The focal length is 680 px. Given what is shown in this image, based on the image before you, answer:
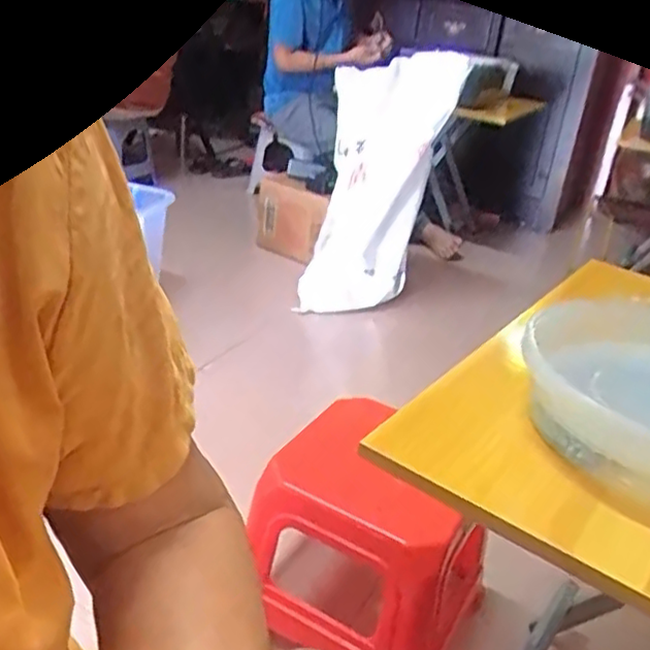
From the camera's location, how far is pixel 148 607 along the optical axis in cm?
26.3

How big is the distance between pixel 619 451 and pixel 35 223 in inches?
16.69

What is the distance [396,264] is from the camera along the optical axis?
69.33 inches

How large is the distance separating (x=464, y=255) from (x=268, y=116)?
0.91m

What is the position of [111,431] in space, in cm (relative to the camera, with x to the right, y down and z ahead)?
(-8.0, 4.0, 25.6)

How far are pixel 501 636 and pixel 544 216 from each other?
174.4cm

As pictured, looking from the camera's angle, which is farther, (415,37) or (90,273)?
(415,37)

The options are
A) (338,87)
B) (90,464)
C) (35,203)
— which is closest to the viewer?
(35,203)

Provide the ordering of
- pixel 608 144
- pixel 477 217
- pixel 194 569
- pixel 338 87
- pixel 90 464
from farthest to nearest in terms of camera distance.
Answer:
pixel 608 144 > pixel 477 217 > pixel 338 87 > pixel 194 569 > pixel 90 464

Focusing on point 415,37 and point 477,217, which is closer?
point 477,217

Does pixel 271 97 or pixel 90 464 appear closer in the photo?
pixel 90 464

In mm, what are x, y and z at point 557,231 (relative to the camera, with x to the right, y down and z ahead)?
(860, -345, 2519)

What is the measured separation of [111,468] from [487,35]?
2556mm

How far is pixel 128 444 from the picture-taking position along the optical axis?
0.27 metres

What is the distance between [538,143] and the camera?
254.9cm

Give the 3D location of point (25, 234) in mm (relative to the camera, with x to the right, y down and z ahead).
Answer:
(-91, -27, 206)

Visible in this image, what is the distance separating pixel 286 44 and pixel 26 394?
2.41 metres

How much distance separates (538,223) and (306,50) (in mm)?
1016

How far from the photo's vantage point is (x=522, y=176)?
257.9 centimetres

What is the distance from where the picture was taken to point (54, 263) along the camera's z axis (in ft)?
0.69

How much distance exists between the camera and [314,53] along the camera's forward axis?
235.0cm

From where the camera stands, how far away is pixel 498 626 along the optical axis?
3.333 feet

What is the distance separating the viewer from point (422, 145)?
5.394 feet
